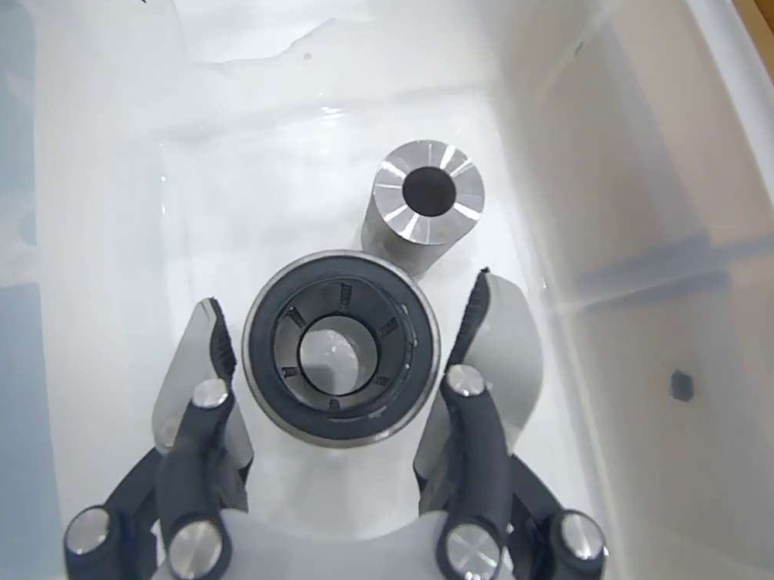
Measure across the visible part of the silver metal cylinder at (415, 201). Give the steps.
True size ≈ 3.6 cm
Edge pixels: (374, 181), (470, 229)
Size in the image = √((470 - 374)² + (229 - 181)²) = 107 px
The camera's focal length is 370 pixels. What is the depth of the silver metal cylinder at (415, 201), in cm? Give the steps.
Depth = focal length × true size / size in the image = 370 × 3.6 / 107 = 12.4 cm
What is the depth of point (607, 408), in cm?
14.5
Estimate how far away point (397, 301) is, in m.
0.10
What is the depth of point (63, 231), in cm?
16.5
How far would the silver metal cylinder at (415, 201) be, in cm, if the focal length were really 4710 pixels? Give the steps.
Depth = focal length × true size / size in the image = 4710 × 3.6 / 107 = 158.5 cm
